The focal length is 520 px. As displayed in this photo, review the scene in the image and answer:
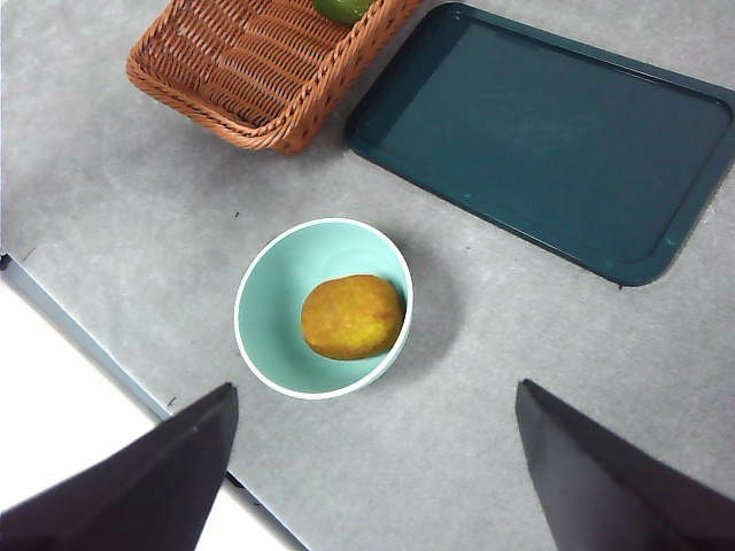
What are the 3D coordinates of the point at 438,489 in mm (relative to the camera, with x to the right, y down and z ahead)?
(38, 135, 324)

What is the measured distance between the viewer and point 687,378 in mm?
311

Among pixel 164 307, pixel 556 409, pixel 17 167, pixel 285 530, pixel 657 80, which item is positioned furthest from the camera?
pixel 17 167

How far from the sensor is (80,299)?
449mm

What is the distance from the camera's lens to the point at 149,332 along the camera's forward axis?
0.420m

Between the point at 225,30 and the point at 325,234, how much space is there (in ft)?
0.884

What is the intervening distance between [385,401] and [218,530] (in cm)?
14.1

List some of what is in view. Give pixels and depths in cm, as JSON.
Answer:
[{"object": "flat dark teal rectangular plate", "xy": [552, 150], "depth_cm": 38.3}, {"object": "small oval brownish-orange fruit", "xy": [351, 317], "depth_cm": 33.0}, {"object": "deep mint-teal ceramic bowl", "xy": [270, 304], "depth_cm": 35.3}]

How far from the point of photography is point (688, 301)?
326mm

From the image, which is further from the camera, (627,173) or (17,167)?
(17,167)

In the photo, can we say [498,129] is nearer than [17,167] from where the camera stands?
Yes

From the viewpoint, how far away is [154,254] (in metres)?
0.447

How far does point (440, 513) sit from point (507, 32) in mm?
372

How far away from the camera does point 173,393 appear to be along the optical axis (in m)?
0.395

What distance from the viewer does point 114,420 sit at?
0.399 m

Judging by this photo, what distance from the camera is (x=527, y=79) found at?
0.411 m

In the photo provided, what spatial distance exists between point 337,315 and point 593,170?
20.9cm

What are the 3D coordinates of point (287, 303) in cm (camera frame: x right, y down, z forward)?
(-6.3, 2.1, 36.7)
